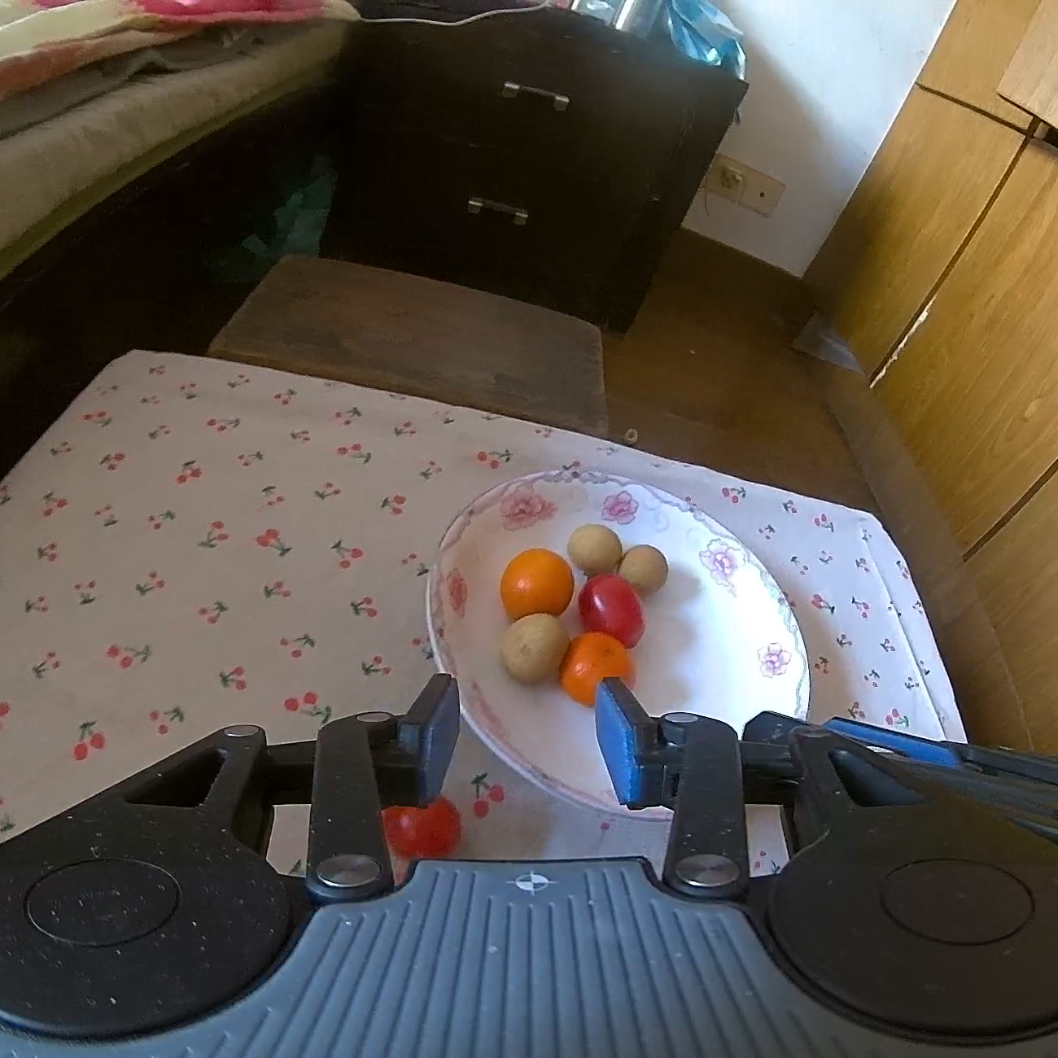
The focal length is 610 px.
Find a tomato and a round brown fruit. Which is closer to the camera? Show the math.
Tomato: at (607, 601), depth ≈ 27.2 cm
Round brown fruit: at (535, 644), depth ≈ 24.4 cm
Comparison: 24.4 < 27.2
Answer: round brown fruit
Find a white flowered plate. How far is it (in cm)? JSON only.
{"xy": [720, 648], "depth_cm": 30.0}
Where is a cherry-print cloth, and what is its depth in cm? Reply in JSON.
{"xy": [209, 548], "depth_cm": 25.6}
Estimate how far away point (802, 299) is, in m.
1.225
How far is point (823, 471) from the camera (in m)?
0.957
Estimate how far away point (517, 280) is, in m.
0.919
